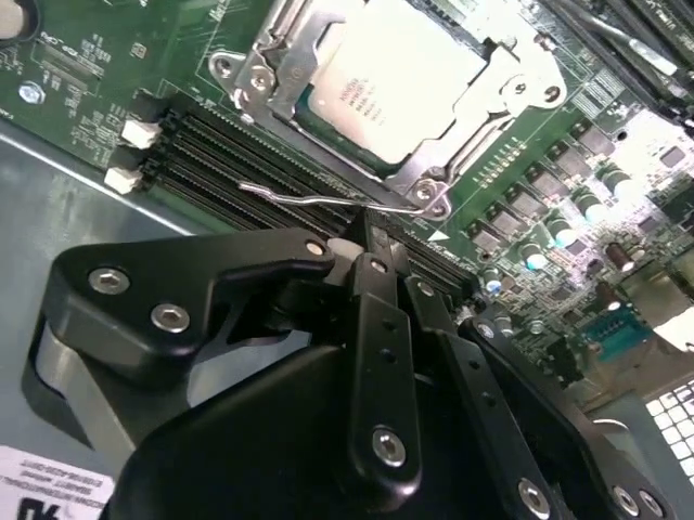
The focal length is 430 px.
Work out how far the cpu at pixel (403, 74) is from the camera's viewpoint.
136 mm
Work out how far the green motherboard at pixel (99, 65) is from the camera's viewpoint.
145 mm
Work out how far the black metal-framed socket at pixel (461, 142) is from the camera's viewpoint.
150 mm
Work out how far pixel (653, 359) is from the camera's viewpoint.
189 mm
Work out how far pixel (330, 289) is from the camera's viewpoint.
112 mm
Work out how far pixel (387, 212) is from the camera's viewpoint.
176 mm
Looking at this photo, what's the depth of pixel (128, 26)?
137 mm
